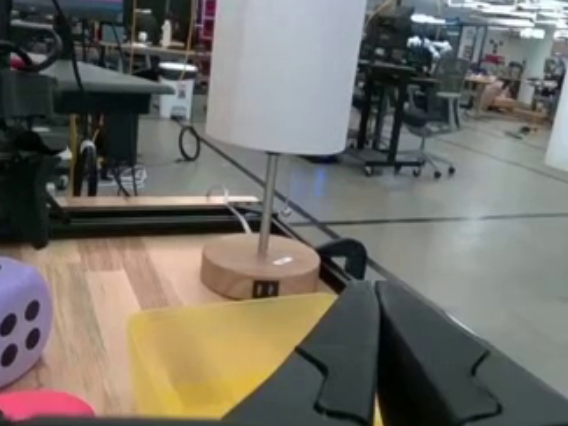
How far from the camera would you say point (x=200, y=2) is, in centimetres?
515.7cm
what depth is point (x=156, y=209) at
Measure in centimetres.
86.6cm
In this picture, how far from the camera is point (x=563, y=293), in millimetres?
2950mm
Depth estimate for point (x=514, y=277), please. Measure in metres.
3.089m
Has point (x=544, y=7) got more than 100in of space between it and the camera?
yep
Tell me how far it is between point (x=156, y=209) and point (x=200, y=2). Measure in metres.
4.718m
